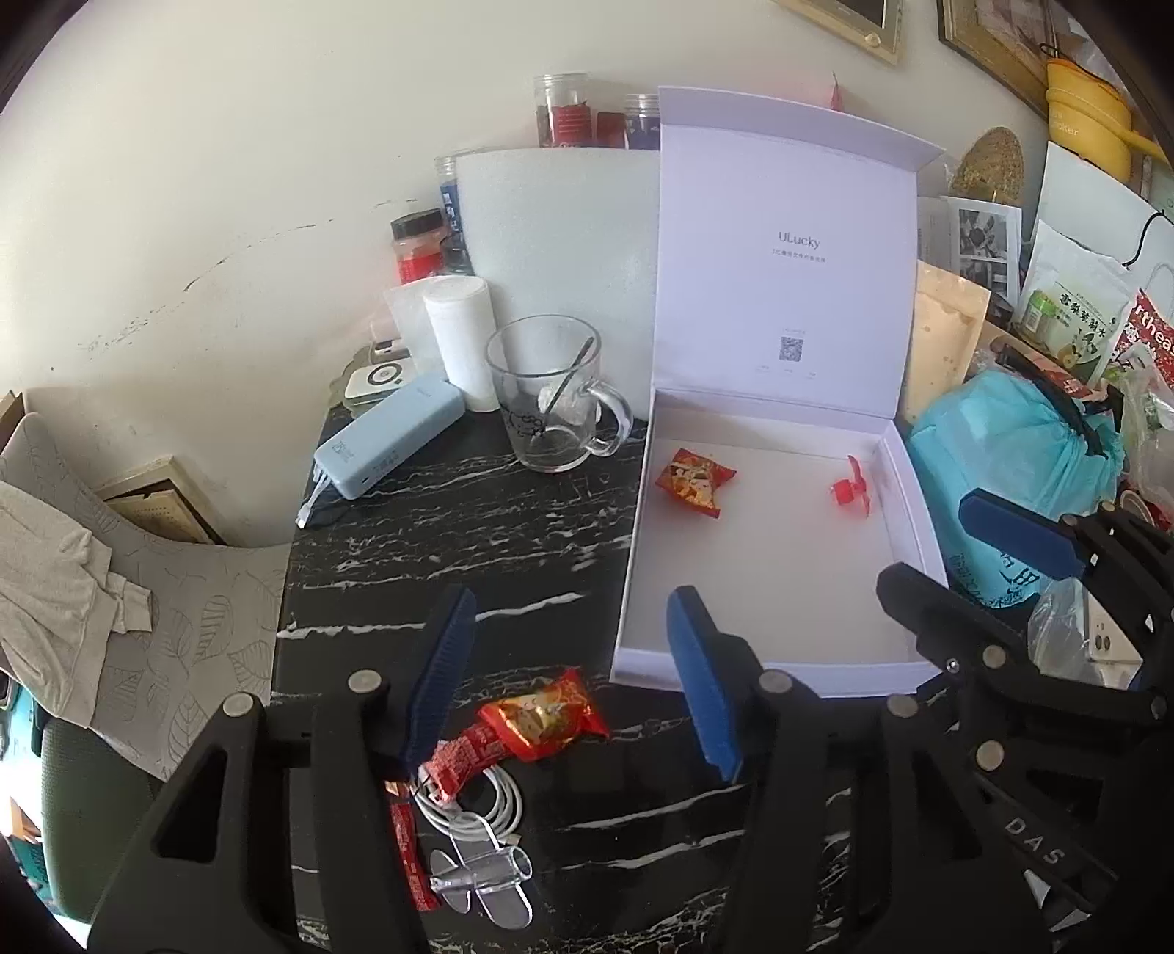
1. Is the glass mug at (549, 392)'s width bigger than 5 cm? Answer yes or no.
yes
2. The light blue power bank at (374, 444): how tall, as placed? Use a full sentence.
The light blue power bank at (374, 444) rises 3.0 cm from the tabletop.
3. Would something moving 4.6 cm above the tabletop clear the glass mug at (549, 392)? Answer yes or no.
no
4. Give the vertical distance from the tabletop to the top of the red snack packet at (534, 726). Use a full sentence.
Measured up from the tabletop, the highest point of the red snack packet at (534, 726) is at 3.7 cm.
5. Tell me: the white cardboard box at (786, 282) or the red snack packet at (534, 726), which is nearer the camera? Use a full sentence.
Between the white cardboard box at (786, 282) and the red snack packet at (534, 726), the lens is nearest to the red snack packet.
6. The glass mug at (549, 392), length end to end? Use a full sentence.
The actual length of the glass mug at (549, 392) is close to 12.9 cm.
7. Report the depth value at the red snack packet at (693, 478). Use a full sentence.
The camera is separated from the red snack packet at (693, 478) by 33.4 cm.
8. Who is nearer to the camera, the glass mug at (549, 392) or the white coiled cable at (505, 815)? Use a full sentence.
Looking at the glass mug at (549, 392) and the white coiled cable at (505, 815), what sits nearer the lens is the white coiled cable.
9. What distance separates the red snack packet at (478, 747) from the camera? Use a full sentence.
The red snack packet at (478, 747) sits 22.2 cm from the camera.
